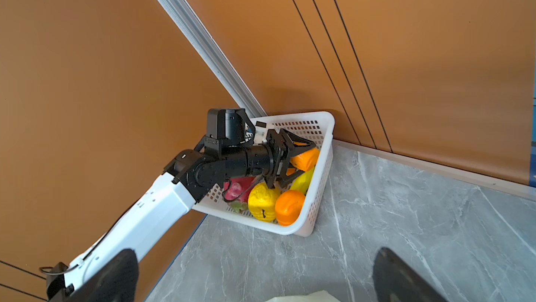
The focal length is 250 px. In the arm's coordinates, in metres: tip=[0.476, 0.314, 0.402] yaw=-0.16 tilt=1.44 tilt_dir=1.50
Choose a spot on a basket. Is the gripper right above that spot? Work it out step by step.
Basket: pixel (311, 210)
Spot straight below the gripper: below the picture
Gap right in the picture ≈ -0.065 m
Gap up in the picture ≈ 0.227 m
Picture right, in the arm's axes = (cos(yaw), sin(yaw)) = (cos(-0.16), sin(-0.16)) = (0.987, -0.159)
Picture up, in the arm's axes = (-sin(yaw), cos(yaw)) = (0.159, 0.987)
Move = gap right × picture right + gap up × picture up = -0.065 × (0.987, -0.159) + 0.227 × (0.159, 0.987) = (-0.028, 0.234) m
New position = tip + move = (0.476, 0.314) + (-0.028, 0.234) = (0.448, 0.548) m
Distance to move = √((-0.028)² + 0.234²) = 0.236 m
Lined up (within 0.02 m)? 0.236 ≥ 0.02, so no
